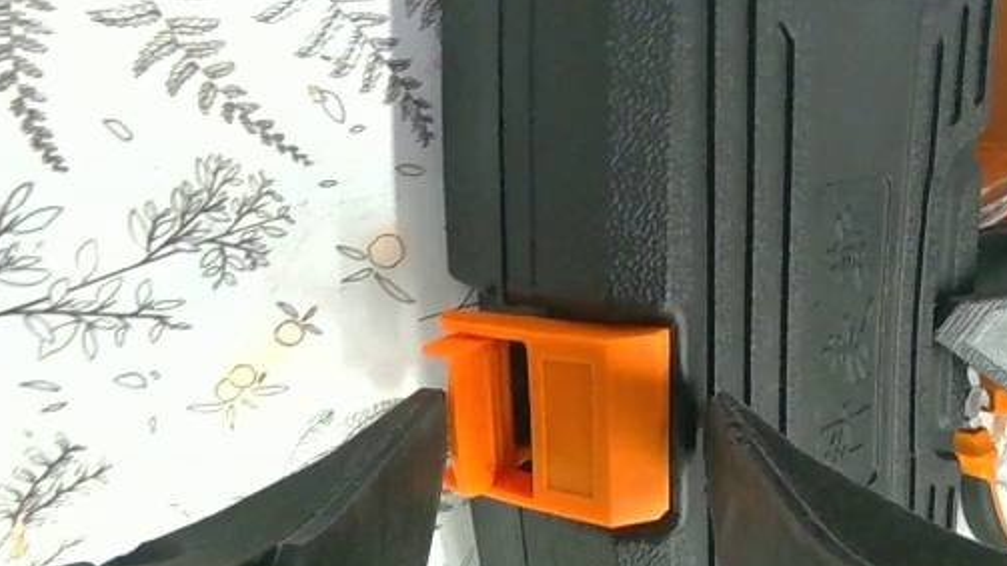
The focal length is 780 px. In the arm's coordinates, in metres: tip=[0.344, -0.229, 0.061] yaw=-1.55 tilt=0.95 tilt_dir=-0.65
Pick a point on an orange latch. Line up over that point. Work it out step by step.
Orange latch: at (593, 465)
Going straight down, the gripper lands at: (573, 407)
Error right in the picture ≈ -0.006 m, after correcting for the viewing angle (in raw pixels, the point is right of the landing spot)
Error up in the picture ≈ -0.007 m
Picture right, in the arm's axes = (cos(yaw), sin(yaw)) = (cos(-1.55), sin(-1.55)) = (0.021, -1.000)
Picture up, in the arm's axes = (-sin(yaw), cos(yaw)) = (1.000, 0.021)
Move = error right × picture right + error up × picture up = -0.006 × (0.021, -1.000) + (-0.007) × (1.000, 0.021) = (-0.007, 0.006) m
Target = tip + move = (0.344, -0.229) + (-0.007, 0.006) = (0.337, -0.223) m
Length of the move = √((-0.007)² + 0.006²) = 0.009 m
Lined up before the move (within 0.02 m)? 0.009 < 0.02, so yes
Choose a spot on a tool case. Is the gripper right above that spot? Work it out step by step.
Tool case: at (717, 25)
Going straight down, the gripper lands at: (573, 407)
Error right in the picture ≈ 0.016 m
Error up in the picture ≈ 0.069 m
Picture right, in the arm's axes = (cos(yaw), sin(yaw)) = (cos(-1.55), sin(-1.55)) = (0.021, -1.000)
Picture up, in the arm's axes = (-sin(yaw), cos(yaw)) = (1.000, 0.021)
Move = error right × picture right + error up × picture up = 0.016 × (0.021, -1.000) + 0.069 × (1.000, 0.021) = (0.069, -0.015) m
Target = tip + move = (0.344, -0.229) + (0.069, -0.015) = (0.413, -0.244) m
Length of the move = √(0.069² + (-0.015)²) = 0.071 m
Lined up (within 0.02 m)? 0.071 ≥ 0.02, so no
